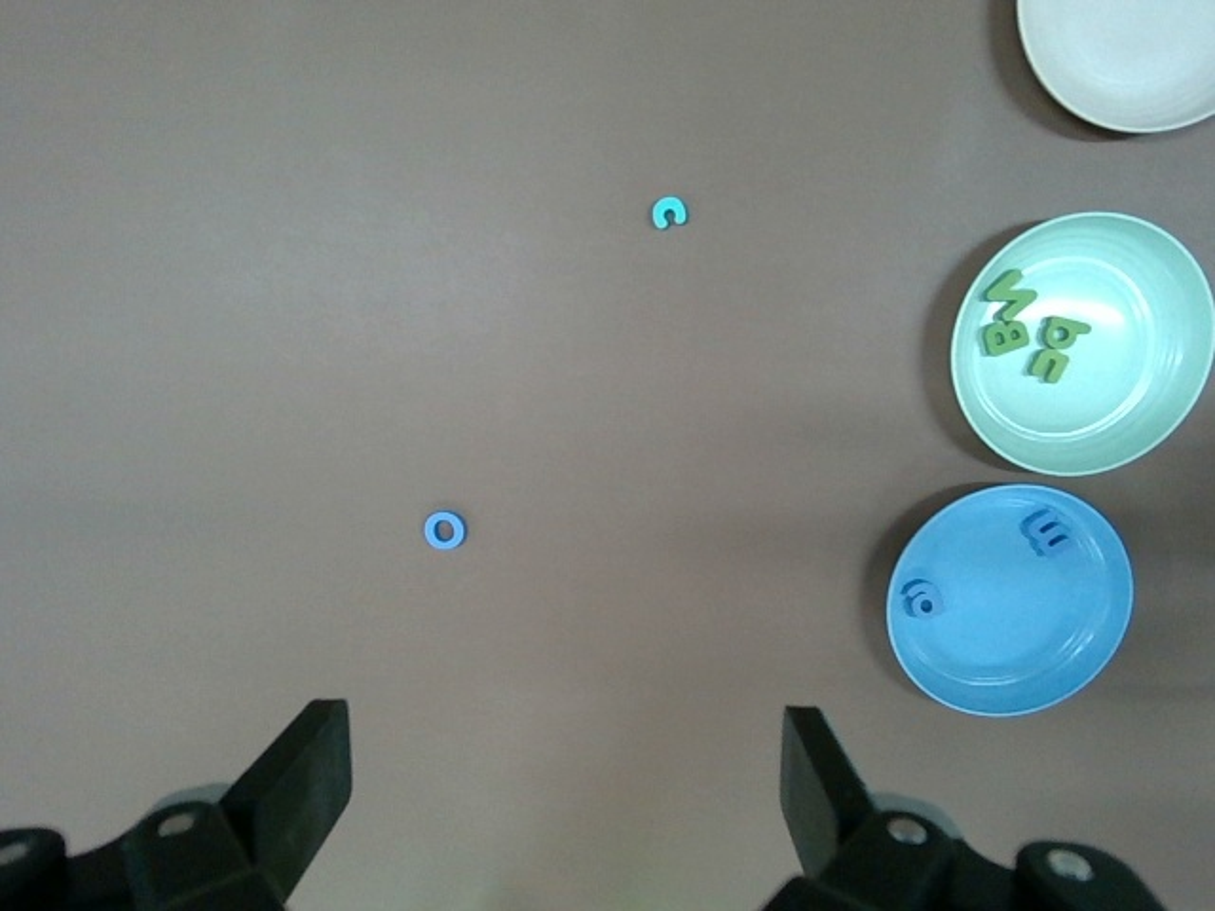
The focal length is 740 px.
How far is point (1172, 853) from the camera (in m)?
0.65
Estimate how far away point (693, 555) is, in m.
0.61
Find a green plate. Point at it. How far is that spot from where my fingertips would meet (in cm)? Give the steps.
Where the fingertips would meet: pixel (567, 741), depth ≈ 16.4 cm
Green plate: pixel (1086, 321), depth ≈ 56.9 cm
Forward = object depth − fingertip depth = 56.9 − 16.4 = 40.5 cm
Right of the fingertips ≈ 37.9 cm
Down from the fingertips ≈ -17.3 cm
Straight-line distance = √(forward² + right² + down²) = √(40.5² + 37.9² + (-17.3)²) = 58.1 cm
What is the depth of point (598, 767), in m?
0.65
